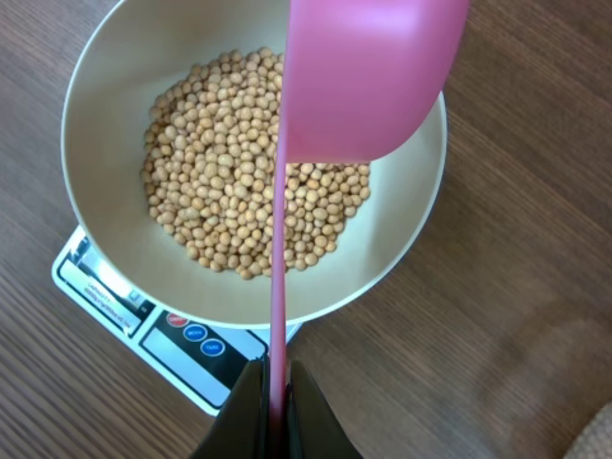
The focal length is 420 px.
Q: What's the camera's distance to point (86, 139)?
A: 18.5 cm
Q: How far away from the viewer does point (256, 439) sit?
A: 6.1 cm
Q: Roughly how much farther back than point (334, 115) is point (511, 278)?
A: 16.5 cm
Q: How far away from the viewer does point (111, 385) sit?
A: 27.2 cm
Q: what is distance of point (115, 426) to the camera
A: 27.1 cm
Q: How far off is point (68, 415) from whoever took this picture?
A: 27.2 cm
